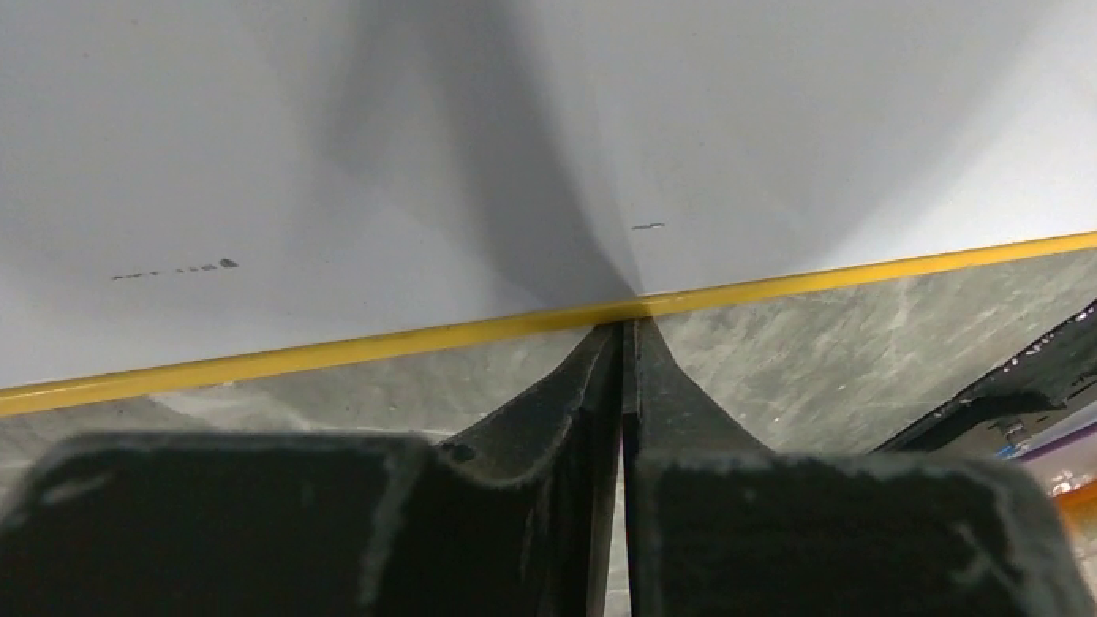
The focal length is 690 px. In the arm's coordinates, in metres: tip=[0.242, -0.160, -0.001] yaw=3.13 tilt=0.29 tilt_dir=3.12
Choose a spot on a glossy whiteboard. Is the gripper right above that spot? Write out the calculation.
Glossy whiteboard: pixel (437, 90)
Spot straight below the gripper: (618, 321)
Error right in the picture ≈ -0.023 m
Error up in the picture ≈ 0.070 m
Picture right, in the arm's axes = (cos(yaw), sin(yaw)) = (cos(3.13), sin(3.13)) = (-1.000, 0.012)
Picture up, in the arm's axes = (-sin(yaw), cos(yaw)) = (-0.012, -1.000)
Move = error right * picture right + error up * picture up = -0.023 * (-1.000, 0.012) + 0.070 * (-0.012, -1.000) = (0.022, -0.070) m
New position = tip + move = (0.242, -0.160) + (0.022, -0.070) = (0.264, -0.230) m
Length of the move = sqrt(0.022^2 + (-0.070)^2) = 0.073 m
Lined up (within 0.02 m)? 0.073 >= 0.02, so no
